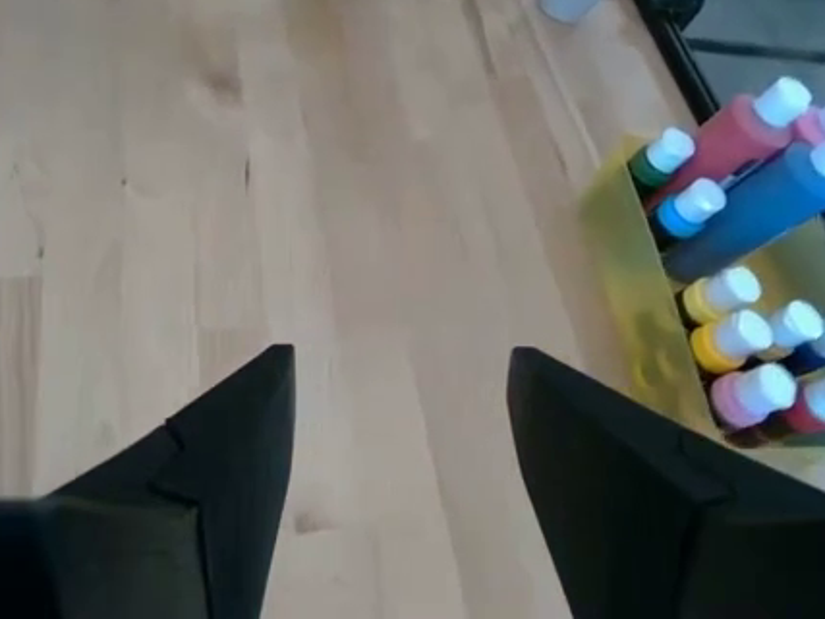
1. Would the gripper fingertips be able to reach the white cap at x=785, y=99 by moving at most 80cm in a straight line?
Yes
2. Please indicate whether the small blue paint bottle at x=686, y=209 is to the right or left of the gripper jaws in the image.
right
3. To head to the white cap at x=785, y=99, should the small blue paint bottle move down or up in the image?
up
